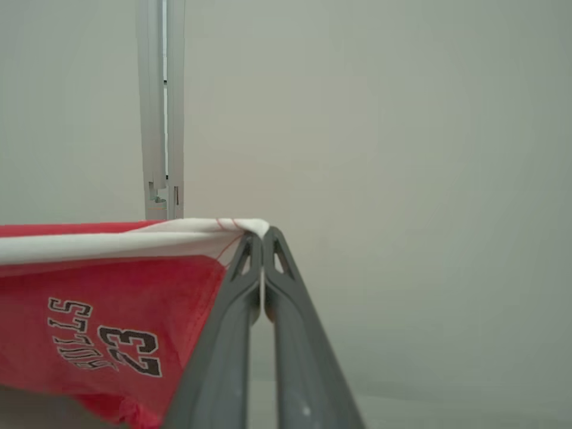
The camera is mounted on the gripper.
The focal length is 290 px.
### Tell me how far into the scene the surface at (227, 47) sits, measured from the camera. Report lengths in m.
Around 0.45 m

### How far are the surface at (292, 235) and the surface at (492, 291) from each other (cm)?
Around 36 cm

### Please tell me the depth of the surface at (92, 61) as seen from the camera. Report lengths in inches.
Around 18 in

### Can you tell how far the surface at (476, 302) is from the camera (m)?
Around 0.56 m

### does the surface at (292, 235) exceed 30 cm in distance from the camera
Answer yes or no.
Yes

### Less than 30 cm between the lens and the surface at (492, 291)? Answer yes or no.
No

